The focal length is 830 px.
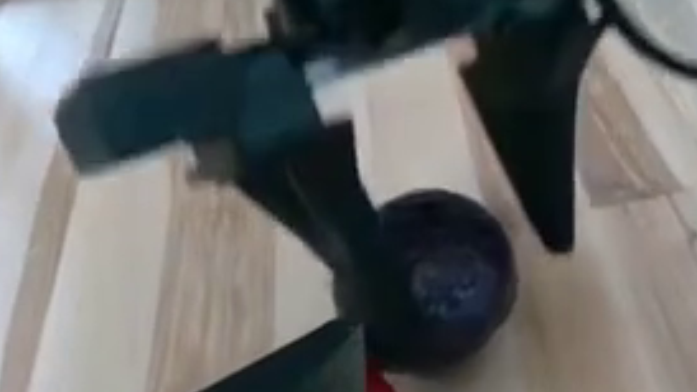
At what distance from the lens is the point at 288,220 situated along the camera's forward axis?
0.24 meters

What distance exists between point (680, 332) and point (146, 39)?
33.5 cm

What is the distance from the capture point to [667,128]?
35.2cm

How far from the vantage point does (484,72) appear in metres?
0.27

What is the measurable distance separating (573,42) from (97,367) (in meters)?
0.21

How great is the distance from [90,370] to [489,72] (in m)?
0.18

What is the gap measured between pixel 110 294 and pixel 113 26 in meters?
0.20

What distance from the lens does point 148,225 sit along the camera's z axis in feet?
1.24

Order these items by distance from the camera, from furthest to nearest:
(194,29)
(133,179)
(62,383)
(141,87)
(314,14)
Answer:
1. (194,29)
2. (133,179)
3. (62,383)
4. (314,14)
5. (141,87)

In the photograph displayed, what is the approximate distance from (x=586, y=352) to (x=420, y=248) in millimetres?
72

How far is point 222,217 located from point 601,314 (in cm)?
16.8

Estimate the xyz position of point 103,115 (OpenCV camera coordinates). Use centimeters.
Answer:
(-4.9, -1.6, 18.4)

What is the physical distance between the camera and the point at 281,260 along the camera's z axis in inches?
13.64

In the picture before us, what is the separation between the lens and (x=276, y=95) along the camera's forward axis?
206 mm

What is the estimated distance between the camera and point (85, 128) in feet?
0.61

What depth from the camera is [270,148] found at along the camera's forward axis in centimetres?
20.6

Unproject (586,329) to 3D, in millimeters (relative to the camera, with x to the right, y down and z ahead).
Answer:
(86, 48, 288)

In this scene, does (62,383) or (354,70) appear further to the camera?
(62,383)

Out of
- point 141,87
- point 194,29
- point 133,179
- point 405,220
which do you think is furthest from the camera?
point 194,29

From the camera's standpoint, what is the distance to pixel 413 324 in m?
0.25

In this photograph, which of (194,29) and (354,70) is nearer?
(354,70)

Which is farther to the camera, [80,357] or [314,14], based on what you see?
[80,357]

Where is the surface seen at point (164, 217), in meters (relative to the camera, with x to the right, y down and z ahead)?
(-0.076, 0.010, 0.380)
